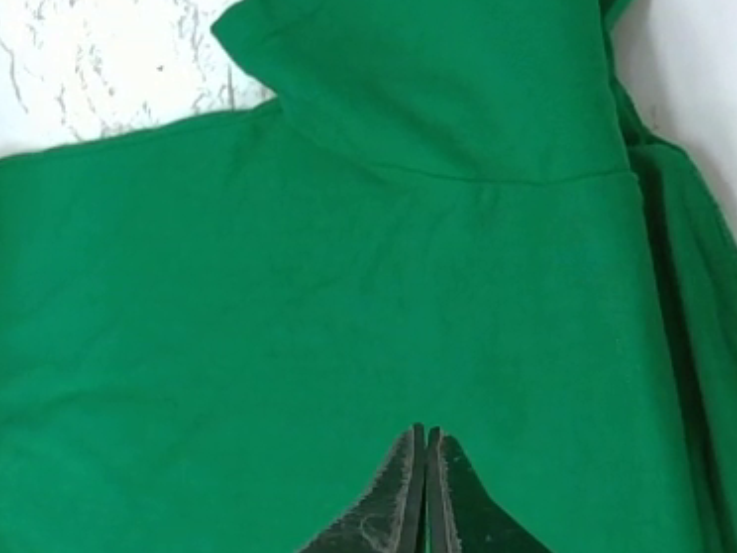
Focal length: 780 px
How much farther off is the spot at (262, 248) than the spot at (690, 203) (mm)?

Something like 79mm.

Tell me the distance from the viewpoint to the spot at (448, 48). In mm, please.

266mm from the camera.

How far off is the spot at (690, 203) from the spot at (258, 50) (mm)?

Around 163mm, point to point.

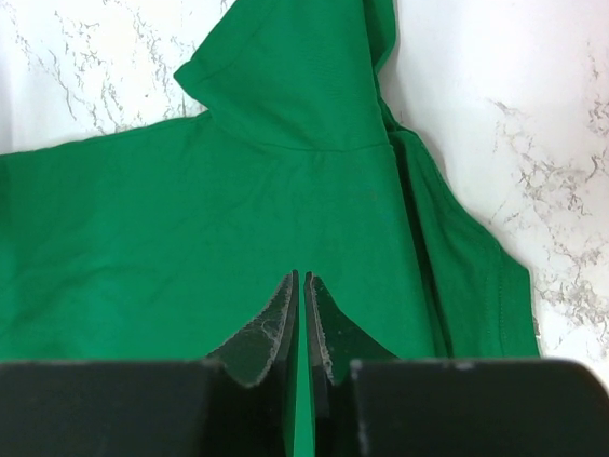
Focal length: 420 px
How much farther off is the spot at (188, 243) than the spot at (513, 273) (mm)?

Something like 76mm.

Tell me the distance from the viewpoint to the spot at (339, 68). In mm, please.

256mm from the camera.

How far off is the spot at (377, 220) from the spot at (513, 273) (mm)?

Around 84mm, point to point.

